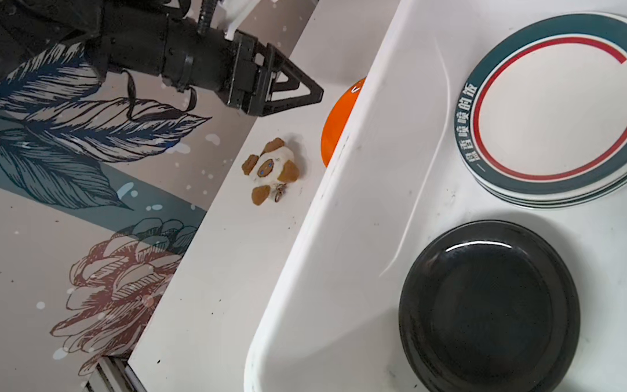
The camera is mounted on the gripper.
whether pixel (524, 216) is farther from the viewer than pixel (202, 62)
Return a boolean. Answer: false
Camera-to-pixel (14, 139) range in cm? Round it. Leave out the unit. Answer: 58
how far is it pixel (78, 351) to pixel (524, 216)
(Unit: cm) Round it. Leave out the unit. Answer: 70
